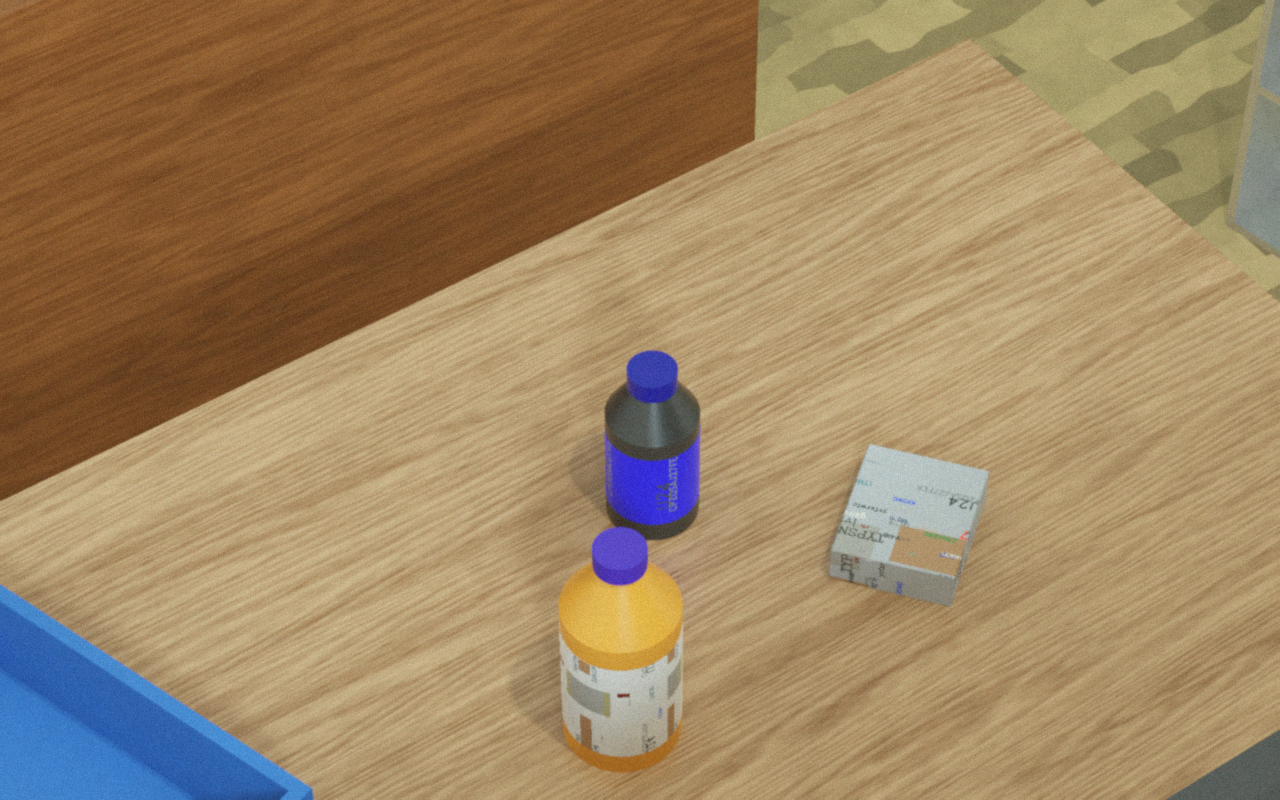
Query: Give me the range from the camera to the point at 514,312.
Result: about 6.6ft
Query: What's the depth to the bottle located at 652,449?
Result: about 6.0ft
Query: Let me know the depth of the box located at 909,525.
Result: about 6.1ft
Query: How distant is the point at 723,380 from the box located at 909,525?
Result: about 0.6ft
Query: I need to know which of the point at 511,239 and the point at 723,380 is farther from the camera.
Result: the point at 511,239
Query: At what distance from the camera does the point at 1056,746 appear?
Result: about 5.9ft
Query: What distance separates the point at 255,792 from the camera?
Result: about 5.6ft
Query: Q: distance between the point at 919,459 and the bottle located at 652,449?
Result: about 0.6ft
